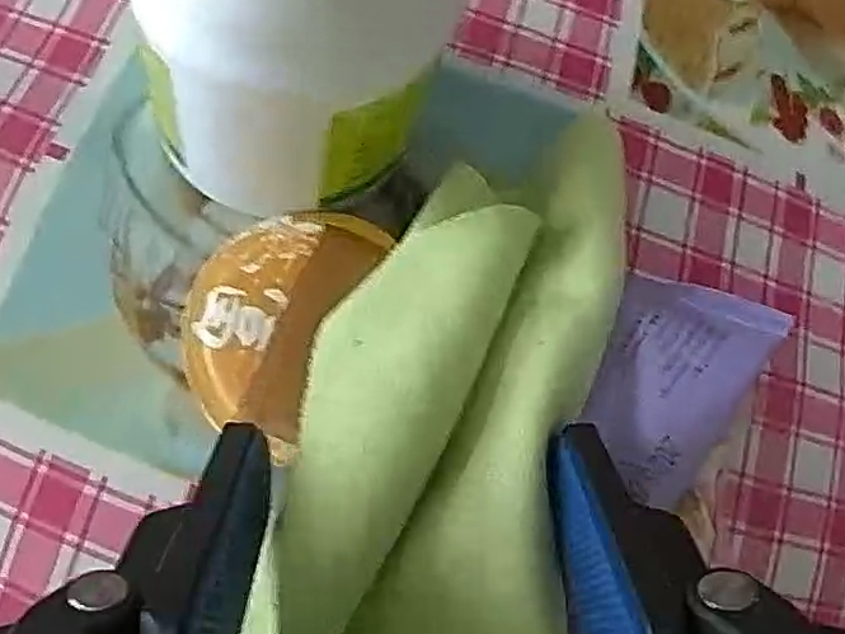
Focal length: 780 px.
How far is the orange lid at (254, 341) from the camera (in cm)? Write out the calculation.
True size ≈ 4.7 cm
Endpoints: (214, 423), (319, 210)
Apparent size = √((319 − 214)² + (423 − 210)²) = 237 px
Depth = focal length × true size / apparent size = 780 × 4.7 / 237 = 15.5 cm
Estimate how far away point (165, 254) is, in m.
0.16
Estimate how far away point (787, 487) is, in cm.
16.4
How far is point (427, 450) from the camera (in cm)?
11.4
